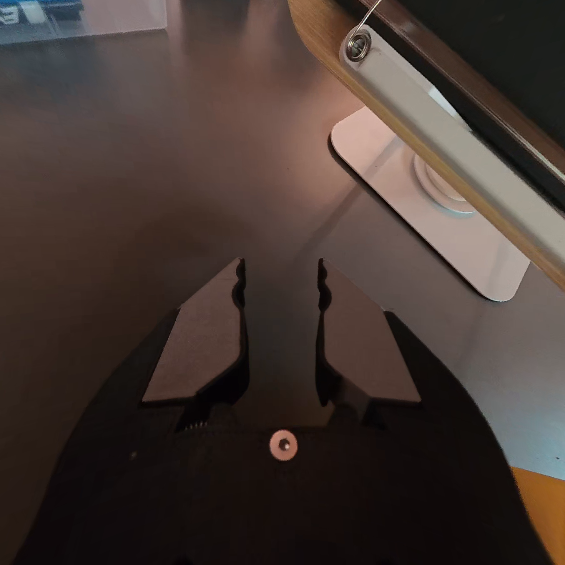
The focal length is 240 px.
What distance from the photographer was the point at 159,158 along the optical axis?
0.174m

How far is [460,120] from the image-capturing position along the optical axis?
116 mm

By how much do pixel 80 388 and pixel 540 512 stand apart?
9.28 inches

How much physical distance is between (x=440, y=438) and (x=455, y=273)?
0.657 ft

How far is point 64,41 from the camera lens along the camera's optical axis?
18.5 cm

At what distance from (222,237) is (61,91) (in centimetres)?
15.8

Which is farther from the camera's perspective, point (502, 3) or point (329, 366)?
point (502, 3)

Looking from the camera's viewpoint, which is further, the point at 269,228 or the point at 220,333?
the point at 269,228

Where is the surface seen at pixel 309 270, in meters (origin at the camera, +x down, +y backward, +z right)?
(-0.009, -0.176, 0.020)

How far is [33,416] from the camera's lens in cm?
11.3

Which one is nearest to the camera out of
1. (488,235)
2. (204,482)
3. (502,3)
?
(204,482)

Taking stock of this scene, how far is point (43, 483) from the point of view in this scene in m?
0.107

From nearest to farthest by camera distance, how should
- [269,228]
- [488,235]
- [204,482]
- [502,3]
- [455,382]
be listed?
[204,482]
[455,382]
[502,3]
[269,228]
[488,235]

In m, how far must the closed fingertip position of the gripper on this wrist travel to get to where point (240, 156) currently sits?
0.102

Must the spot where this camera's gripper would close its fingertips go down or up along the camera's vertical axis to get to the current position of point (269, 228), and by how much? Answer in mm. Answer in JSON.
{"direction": "up", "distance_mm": 27}

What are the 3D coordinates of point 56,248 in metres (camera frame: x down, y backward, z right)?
(-0.020, -0.139, -0.132)

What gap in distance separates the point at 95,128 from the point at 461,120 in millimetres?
229

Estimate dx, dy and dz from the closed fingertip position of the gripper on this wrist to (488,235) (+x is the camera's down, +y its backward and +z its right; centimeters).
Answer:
(-3.2, -7.8, 20.1)

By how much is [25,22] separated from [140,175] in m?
0.138

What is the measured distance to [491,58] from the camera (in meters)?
0.107

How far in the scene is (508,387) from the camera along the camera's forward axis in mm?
185

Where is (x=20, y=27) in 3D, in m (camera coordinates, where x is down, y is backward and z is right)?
(-0.182, -0.169, -0.187)

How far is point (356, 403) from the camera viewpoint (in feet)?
0.213

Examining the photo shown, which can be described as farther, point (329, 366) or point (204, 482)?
point (329, 366)

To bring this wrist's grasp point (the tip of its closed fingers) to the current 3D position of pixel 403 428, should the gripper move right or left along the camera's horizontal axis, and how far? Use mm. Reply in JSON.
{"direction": "right", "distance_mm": 29}

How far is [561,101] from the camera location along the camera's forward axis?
10.3 cm

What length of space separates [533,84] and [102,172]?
239 millimetres
